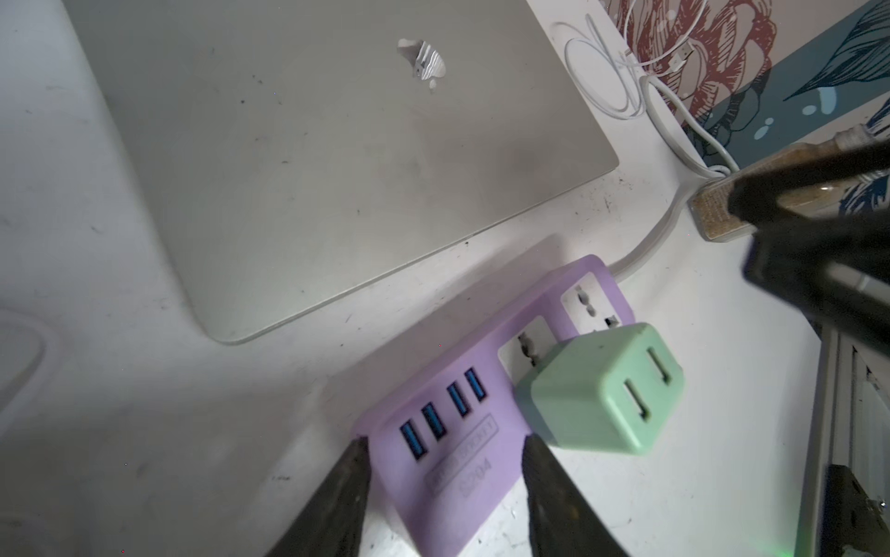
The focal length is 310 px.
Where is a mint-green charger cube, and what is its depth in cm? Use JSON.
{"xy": [601, 400], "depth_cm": 9.4}
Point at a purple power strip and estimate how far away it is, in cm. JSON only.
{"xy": [462, 458], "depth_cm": 11.2}
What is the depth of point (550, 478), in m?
0.075
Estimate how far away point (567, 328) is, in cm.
15.4
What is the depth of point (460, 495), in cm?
10.8
